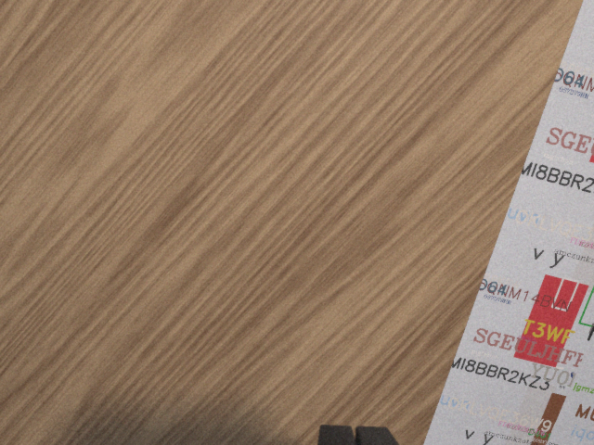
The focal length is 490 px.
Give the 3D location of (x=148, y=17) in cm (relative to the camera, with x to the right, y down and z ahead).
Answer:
(-5.3, -7.3, 17.4)

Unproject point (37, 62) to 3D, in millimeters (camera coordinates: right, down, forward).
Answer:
(-94, -58, 177)

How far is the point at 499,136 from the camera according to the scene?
182 mm

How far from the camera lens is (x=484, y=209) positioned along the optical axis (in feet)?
0.616

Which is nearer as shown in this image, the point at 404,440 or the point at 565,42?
the point at 565,42

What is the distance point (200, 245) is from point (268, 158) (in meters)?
0.043

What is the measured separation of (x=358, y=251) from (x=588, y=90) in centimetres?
10.2

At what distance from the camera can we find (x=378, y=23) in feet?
0.570

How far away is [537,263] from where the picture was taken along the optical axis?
0.192 m

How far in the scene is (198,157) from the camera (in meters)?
0.184

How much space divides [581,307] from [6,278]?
0.753ft

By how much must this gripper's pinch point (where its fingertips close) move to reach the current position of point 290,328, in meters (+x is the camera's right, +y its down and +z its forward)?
(-0.015, -0.002, 0.096)

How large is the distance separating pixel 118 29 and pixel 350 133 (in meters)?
0.091

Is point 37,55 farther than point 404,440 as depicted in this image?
No

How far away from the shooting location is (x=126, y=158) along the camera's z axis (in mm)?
184

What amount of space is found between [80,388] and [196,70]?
138 millimetres

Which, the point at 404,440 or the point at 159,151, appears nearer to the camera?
the point at 159,151

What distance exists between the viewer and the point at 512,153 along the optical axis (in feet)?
0.601

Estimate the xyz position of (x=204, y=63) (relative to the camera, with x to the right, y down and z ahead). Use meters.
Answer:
(-0.033, -0.057, 0.177)

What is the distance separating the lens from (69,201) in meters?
0.188

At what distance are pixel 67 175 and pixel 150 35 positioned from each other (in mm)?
61

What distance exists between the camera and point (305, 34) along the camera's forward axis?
6.88 inches

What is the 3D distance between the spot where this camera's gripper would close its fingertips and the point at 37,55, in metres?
0.166

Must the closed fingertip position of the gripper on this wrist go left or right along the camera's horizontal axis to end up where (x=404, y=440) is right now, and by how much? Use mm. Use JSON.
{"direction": "right", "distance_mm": 34}
